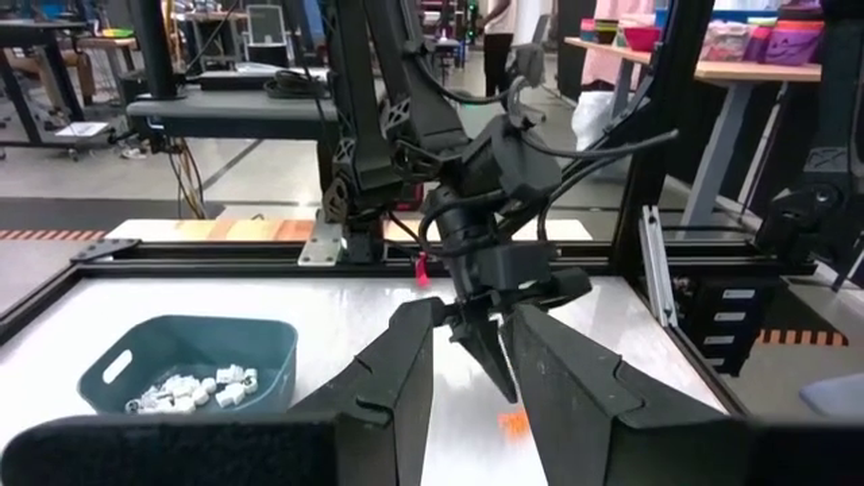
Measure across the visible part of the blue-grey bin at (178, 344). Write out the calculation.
Physical span ≈ 16.0 cm
Edges: (92, 364), (294, 364)
Span in pixels = 294 - 92 = 202 px
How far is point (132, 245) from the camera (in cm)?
59.5
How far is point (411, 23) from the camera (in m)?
0.41
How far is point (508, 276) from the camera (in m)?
0.34
